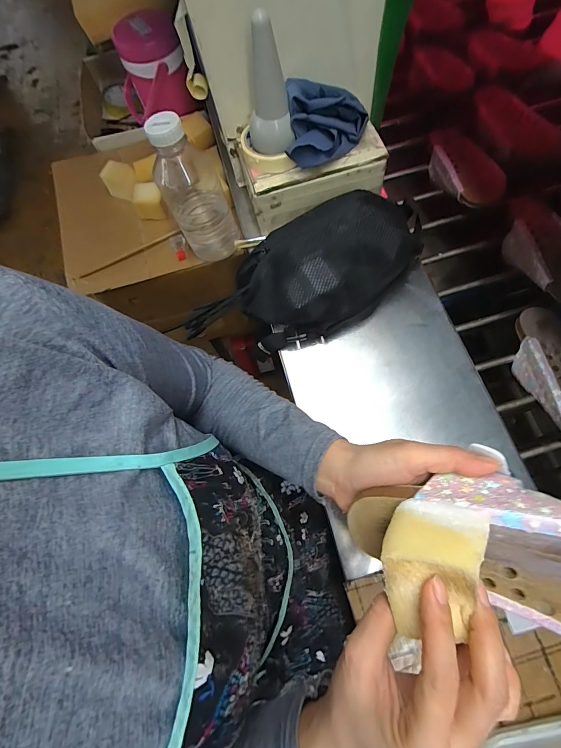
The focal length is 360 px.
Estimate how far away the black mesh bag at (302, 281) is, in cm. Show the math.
Edge pixels: (189, 339), (415, 210)
True span: about 34.1 cm
Apparent span = sqrt((415 - 189)^2 + (339 - 210)^2) = 260 px
Depth = focal length * true span / apparent span = 360 * 34.1 / 260 = 47.2 cm
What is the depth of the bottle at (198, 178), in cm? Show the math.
Edge pixels: (157, 112), (226, 259)
True span: about 25.6 cm
Apparent span = sqrt((226 - 157)^2 + (259 - 112)^2) = 162 px
Depth = focal length * true span / apparent span = 360 * 25.6 / 162 = 56.9 cm
